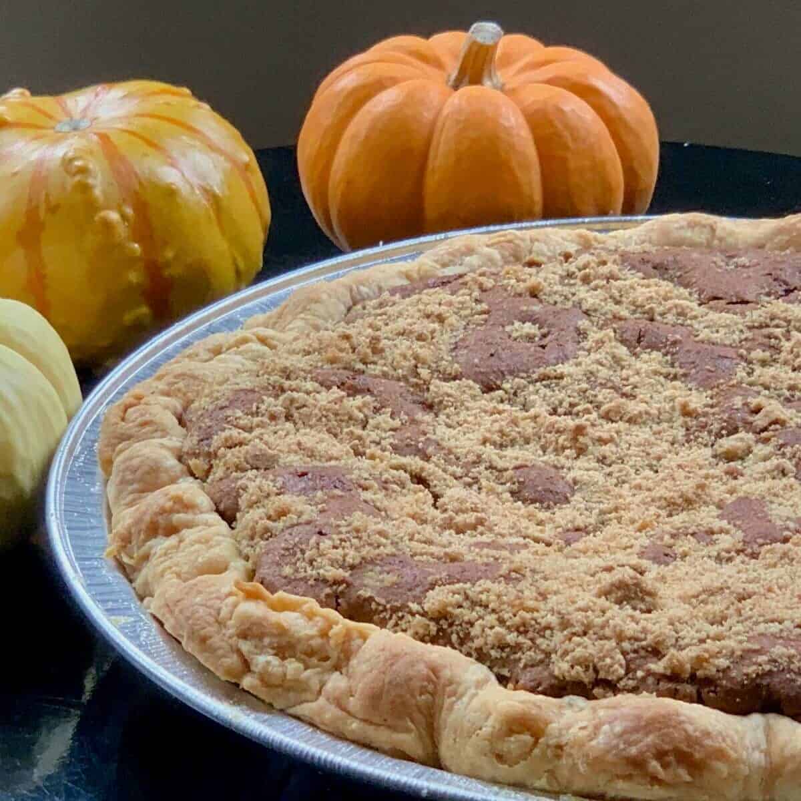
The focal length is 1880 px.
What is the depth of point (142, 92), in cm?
46.7
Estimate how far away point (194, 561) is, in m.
0.352
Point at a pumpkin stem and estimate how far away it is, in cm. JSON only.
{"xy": [478, 57], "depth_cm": 48.6}
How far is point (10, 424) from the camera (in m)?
0.382
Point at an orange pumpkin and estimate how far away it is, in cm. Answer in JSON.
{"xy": [470, 137], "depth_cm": 47.2}
